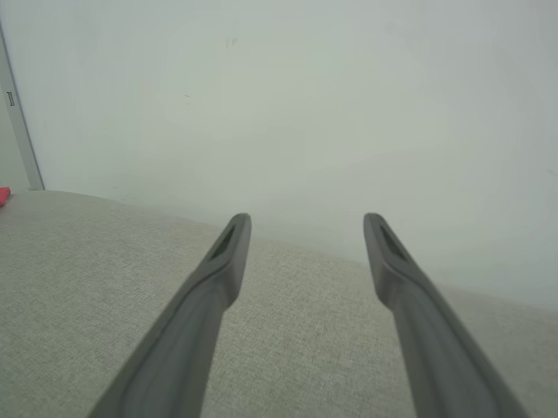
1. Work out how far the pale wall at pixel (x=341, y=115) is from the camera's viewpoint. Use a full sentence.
Along the camera's viewing axis, the pale wall at pixel (x=341, y=115) is 441 mm out.
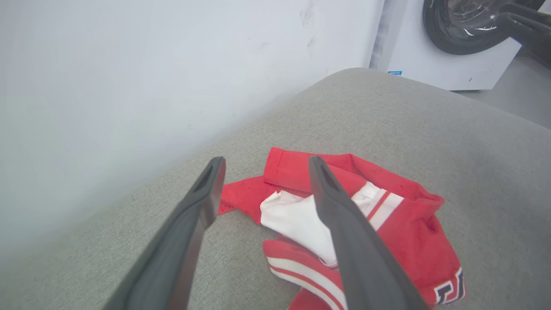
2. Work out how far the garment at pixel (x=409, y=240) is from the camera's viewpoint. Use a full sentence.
Along the camera's viewing axis, the garment at pixel (x=409, y=240) is 173 mm out.
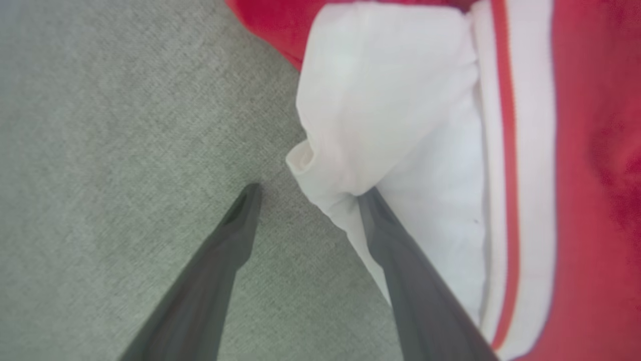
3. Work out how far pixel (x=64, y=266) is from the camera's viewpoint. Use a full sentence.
Along the camera's viewing axis, pixel (x=64, y=266) is 97 mm out.
